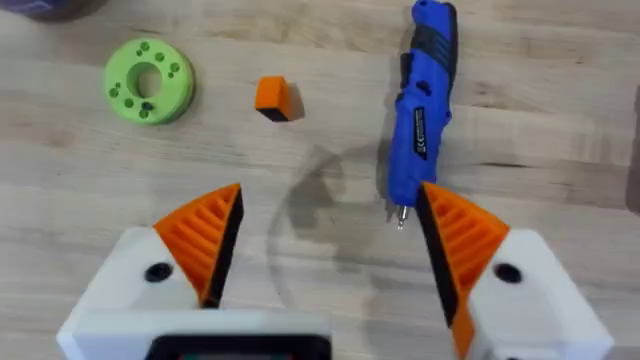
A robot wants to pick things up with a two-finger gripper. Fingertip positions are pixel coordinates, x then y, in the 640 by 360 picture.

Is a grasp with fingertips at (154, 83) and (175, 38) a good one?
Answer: Yes

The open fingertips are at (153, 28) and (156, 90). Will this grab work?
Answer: Yes

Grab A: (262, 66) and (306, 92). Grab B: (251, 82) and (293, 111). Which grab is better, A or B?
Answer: B

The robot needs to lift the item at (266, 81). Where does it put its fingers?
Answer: [[248, 97], [294, 95]]

